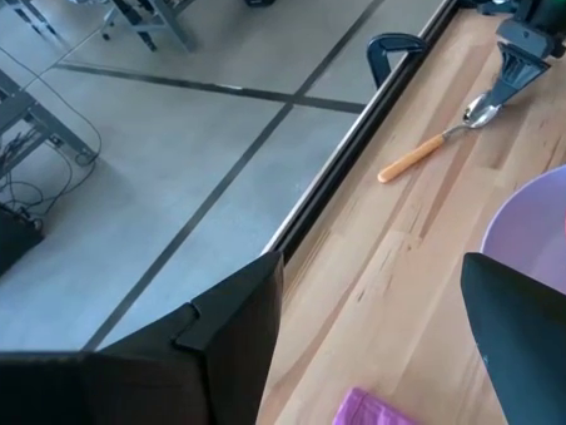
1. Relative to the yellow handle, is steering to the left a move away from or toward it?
Away from
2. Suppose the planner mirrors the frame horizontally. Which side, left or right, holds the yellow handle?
Left
